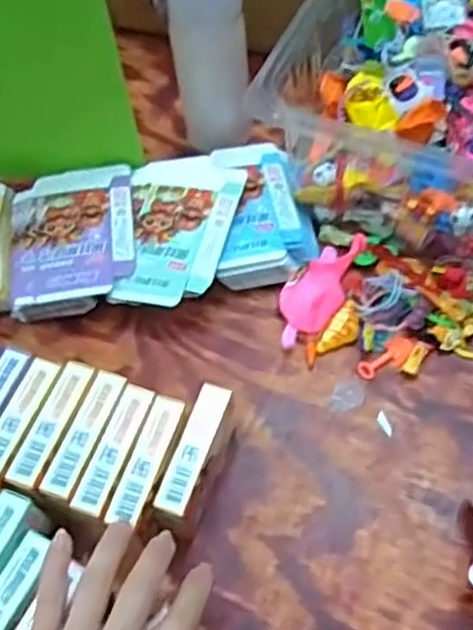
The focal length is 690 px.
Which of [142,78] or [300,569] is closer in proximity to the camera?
[300,569]

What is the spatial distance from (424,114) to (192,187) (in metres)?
0.21

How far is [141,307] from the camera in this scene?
0.60 metres

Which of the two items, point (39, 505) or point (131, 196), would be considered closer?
point (39, 505)

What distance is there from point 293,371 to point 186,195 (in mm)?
184

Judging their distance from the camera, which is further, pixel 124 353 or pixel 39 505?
pixel 124 353

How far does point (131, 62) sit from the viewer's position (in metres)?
0.78

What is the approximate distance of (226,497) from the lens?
0.51 meters

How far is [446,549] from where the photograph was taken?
484 millimetres

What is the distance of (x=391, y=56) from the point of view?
587mm

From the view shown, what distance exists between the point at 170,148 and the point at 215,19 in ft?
0.53

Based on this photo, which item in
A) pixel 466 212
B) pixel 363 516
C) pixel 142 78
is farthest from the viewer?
pixel 142 78

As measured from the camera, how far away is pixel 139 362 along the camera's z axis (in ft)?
1.90

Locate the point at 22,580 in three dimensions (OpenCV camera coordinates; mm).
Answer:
(-131, 162, 429)

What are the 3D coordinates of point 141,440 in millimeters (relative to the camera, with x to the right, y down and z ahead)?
(-64, 85, 471)

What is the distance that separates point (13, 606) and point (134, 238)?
0.30 metres

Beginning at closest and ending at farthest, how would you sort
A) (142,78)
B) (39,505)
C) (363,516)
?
(39,505), (363,516), (142,78)

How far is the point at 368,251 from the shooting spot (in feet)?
2.01

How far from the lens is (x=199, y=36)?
0.59m

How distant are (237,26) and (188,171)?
0.436ft

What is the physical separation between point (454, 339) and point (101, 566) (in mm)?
328

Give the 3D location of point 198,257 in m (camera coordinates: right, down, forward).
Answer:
(-0.032, -0.048, 0.576)

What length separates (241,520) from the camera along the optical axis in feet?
1.65
